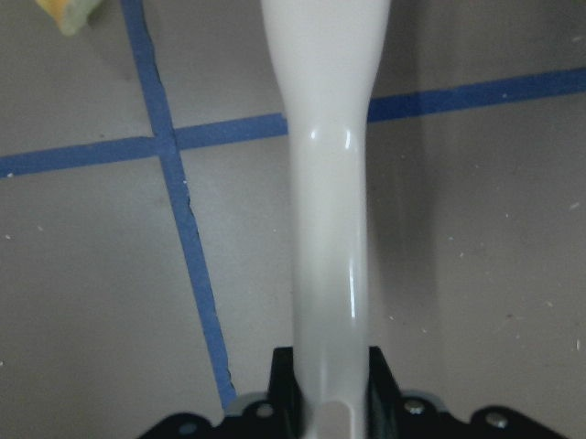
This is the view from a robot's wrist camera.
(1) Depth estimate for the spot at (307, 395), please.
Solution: About 126 millimeters
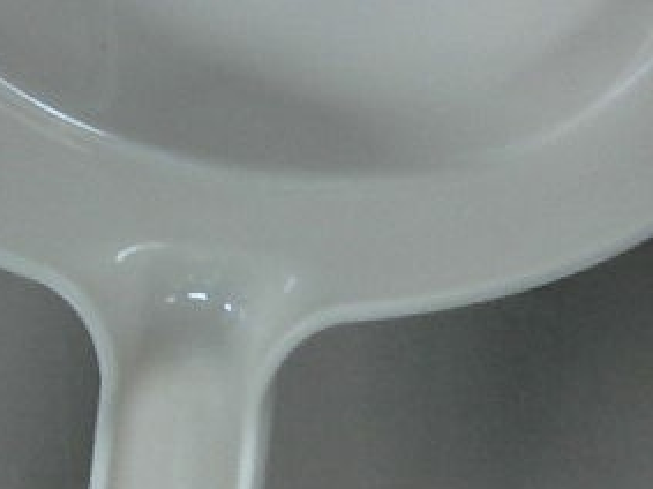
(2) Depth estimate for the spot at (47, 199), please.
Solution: About 227 millimeters
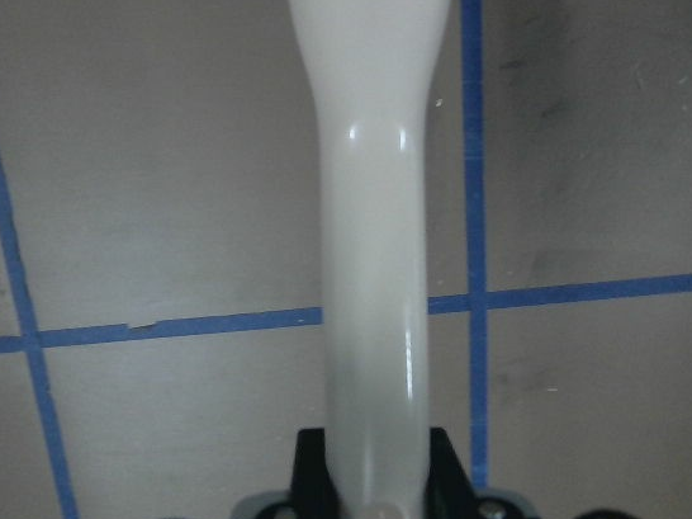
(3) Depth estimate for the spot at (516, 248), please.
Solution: About 312 millimeters
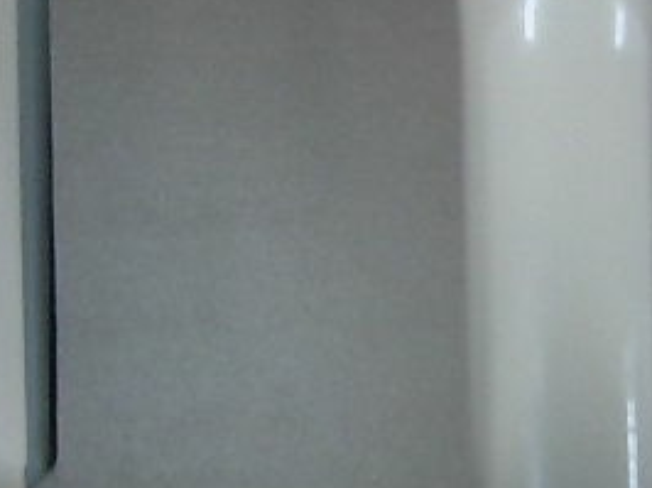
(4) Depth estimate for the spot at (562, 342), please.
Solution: About 119 millimeters
